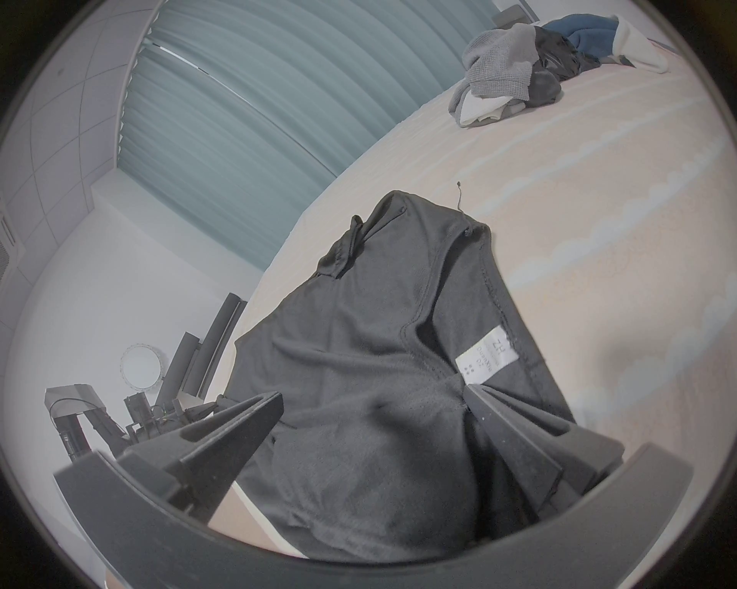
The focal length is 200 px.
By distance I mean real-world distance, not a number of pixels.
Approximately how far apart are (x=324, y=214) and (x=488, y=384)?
65.8 cm

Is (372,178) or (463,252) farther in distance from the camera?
(372,178)

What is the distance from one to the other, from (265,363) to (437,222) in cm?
31.8

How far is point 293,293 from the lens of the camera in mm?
366

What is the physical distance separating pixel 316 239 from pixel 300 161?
50.15 inches

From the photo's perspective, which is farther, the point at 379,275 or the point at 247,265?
the point at 247,265

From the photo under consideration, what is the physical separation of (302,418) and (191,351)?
7.622ft

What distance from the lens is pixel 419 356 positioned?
117 millimetres

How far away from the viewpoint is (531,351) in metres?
0.074

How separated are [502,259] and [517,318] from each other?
0.043 meters

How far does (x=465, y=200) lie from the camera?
0.164m

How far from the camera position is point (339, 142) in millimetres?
1198

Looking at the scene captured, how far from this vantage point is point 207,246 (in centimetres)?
190.1

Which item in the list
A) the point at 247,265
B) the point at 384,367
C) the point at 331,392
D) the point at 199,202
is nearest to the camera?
the point at 384,367

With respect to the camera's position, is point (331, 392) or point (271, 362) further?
point (271, 362)

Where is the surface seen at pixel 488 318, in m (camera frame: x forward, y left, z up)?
(0.098, -0.066, -0.013)

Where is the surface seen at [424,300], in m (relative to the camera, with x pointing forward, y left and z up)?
(0.137, -0.040, -0.005)

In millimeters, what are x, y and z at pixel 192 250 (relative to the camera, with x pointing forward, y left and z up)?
(1769, 1992, 497)

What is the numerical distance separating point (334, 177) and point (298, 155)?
0.335 meters

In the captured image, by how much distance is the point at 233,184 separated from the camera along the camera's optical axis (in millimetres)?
1475

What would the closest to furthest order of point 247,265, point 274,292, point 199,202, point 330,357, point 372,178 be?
1. point 330,357
2. point 372,178
3. point 274,292
4. point 199,202
5. point 247,265

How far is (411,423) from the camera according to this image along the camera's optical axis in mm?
97

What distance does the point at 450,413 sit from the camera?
0.084 m
